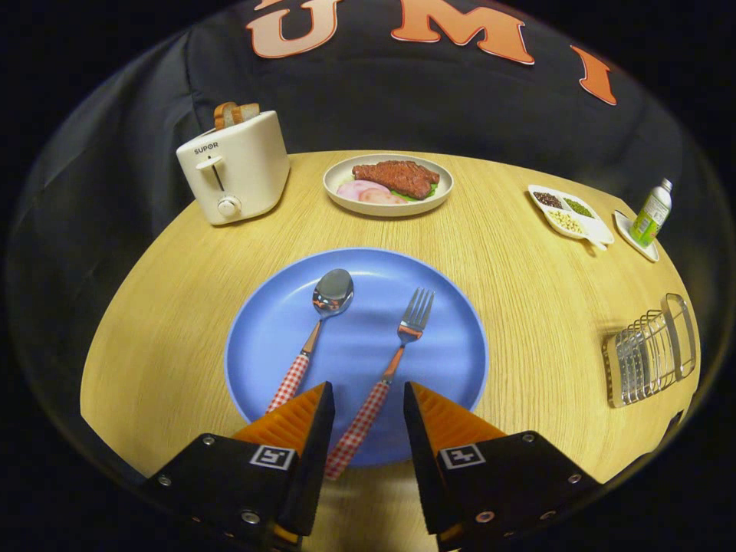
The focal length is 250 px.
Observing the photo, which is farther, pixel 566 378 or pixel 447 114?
pixel 447 114

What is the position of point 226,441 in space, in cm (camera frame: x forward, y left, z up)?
(6.3, 5.5, -7.2)

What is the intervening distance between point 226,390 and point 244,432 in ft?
0.377

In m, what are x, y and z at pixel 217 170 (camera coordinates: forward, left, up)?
(0.252, 0.192, 0.157)

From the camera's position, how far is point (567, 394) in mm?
145

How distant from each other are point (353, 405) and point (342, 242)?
206 mm

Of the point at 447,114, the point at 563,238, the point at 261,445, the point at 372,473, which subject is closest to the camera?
the point at 261,445

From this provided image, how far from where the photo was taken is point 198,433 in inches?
5.30

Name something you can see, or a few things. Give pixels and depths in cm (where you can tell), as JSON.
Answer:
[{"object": "fork", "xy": [394, 366], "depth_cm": 17.8}, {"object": "spoon", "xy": [320, 325], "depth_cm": 20.4}, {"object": "small green bottle", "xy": [652, 212]}, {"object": "white toaster", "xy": [234, 166], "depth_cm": 25.9}, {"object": "blue plate", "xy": [440, 360], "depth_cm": 18.0}, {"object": "wire cutlery holder", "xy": [649, 353]}]

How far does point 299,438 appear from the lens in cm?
8.1

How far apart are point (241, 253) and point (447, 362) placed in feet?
0.903

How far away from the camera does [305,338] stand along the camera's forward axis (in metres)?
0.200

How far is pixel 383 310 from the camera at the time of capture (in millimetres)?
218

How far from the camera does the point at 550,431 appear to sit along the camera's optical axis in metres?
0.125

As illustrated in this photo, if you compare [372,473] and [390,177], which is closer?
[372,473]

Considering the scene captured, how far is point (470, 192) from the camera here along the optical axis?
0.374m

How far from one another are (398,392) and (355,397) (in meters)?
0.032

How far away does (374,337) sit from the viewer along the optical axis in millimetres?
201
